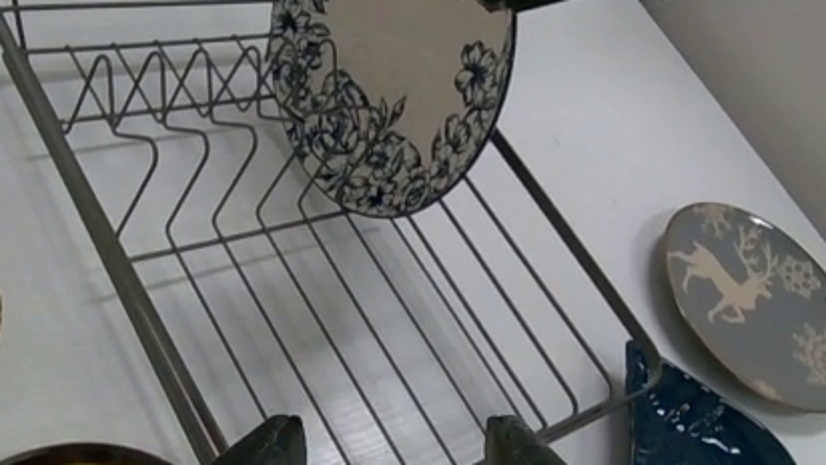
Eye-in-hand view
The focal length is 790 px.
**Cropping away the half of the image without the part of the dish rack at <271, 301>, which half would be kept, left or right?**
left

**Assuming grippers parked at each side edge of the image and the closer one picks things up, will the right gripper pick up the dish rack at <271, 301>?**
no

